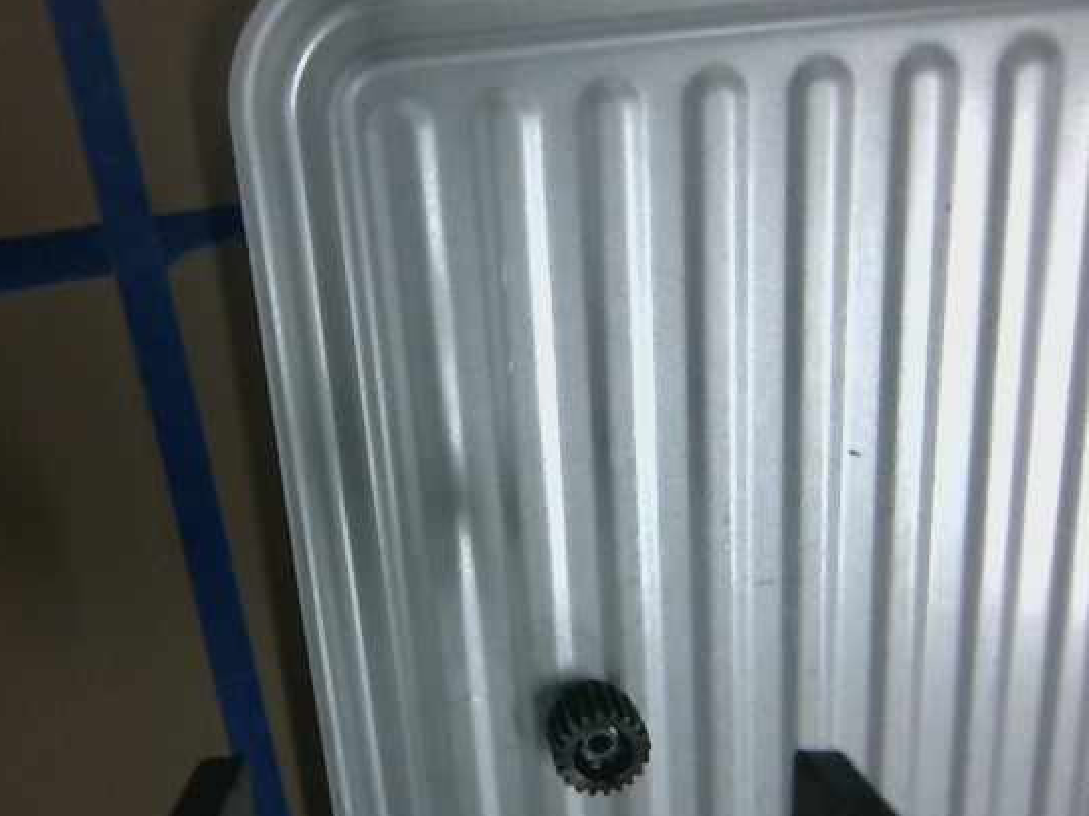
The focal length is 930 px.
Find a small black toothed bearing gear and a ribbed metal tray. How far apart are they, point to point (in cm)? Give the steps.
Small black toothed bearing gear: at (597, 736), depth ≈ 20.5 cm
Ribbed metal tray: at (673, 285), depth ≈ 18.5 cm
Offset across the image ≈ 9.7 cm
Depth offset = 20.5 - 18.5 = 2.0 cm
Straight-line distance = √(offset across the image² + depth offset²) = √(9.7² + 2.0²) = 9.9 cm
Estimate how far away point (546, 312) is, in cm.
18.6
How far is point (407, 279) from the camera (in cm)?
18.3
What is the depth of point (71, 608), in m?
0.200
